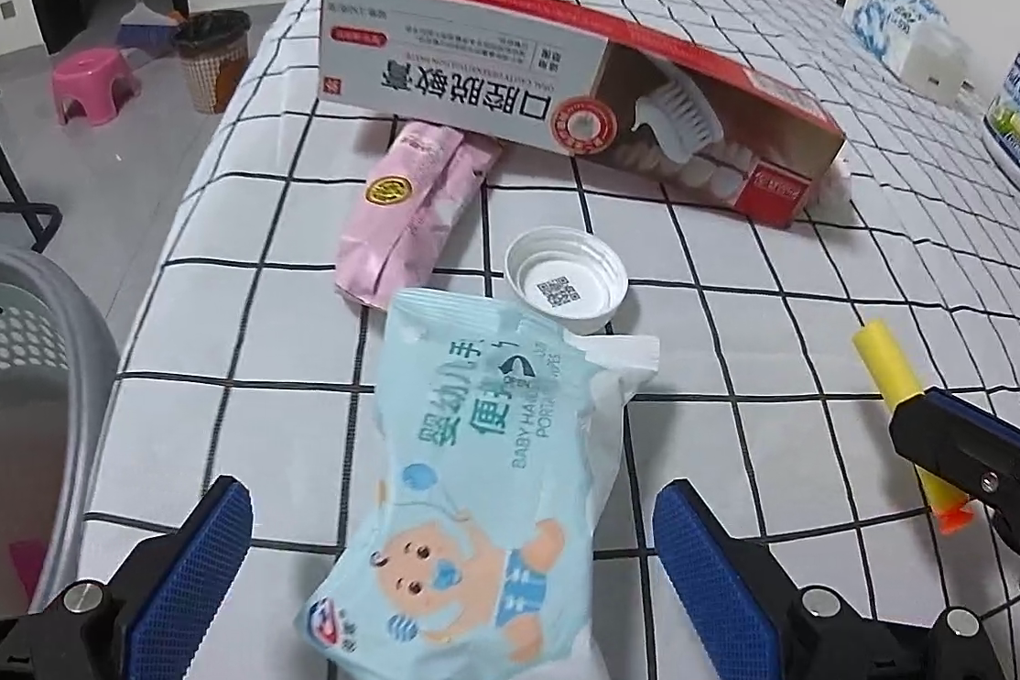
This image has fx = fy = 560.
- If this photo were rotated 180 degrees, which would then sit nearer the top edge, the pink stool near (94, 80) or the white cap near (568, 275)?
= the white cap
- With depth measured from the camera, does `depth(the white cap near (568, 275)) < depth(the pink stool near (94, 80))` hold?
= yes
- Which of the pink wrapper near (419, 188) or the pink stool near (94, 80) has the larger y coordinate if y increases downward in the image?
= the pink wrapper
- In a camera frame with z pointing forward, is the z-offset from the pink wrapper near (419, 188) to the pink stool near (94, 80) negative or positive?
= positive
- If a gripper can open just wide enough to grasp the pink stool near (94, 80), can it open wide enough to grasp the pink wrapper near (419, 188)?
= yes
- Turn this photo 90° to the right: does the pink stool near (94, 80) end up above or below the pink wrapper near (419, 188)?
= above
